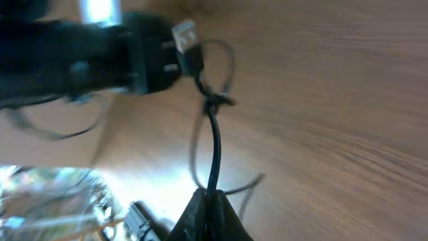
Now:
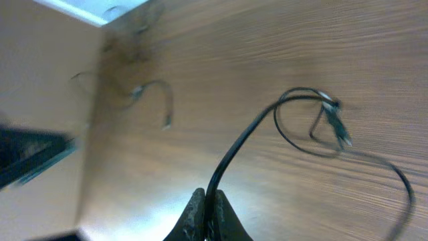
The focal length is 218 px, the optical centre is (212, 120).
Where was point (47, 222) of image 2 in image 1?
[67, 156]
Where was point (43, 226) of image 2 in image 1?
[63, 158]
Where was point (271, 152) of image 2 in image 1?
[354, 155]
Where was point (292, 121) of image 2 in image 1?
[393, 129]
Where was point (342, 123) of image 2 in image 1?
out of view
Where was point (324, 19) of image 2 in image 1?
out of view
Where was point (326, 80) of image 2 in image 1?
out of view
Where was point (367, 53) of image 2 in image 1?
out of view
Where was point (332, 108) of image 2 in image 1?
out of view
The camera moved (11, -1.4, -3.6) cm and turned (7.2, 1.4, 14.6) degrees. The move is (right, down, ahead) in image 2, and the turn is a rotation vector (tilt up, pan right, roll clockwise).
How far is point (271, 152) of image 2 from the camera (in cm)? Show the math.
In image 1: (354, 155)
Lens distortion: small
Without the rotation = (354, 155) rotated by (-7.2, -1.4, -14.6) degrees = (357, 146)
Parallax in x = 357 − 271 = 86 px
Pixels from centre = 357 − 212 = 145 px
Depth = (focal length × move right − pixels from centre × move ahead) ÷ parallax = (218 × 11 − 145 × (-3.6)) ÷ 86 = (2398 − (-522)) ÷ 86 = 2920 ÷ 86 = 34.0 cm
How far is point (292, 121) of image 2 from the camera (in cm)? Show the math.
In image 1: (393, 129)
Lens distortion: small
Without the rotation = (393, 129) rotated by (-7.2, -1.4, -14.6) degrees = (384, 111)
Parallax in x = 384 − 292 = 92 px
Pixels from centre = 384 − 212 = 172 px
Depth = (focal length × move right − pixels from centre × move ahead) ÷ parallax = (218 × 11 − 172 × (-3.6)) ÷ 92 = (2398 − (-619.2)) ÷ 92 = 3017.2 ÷ 92 = 32.8 cm
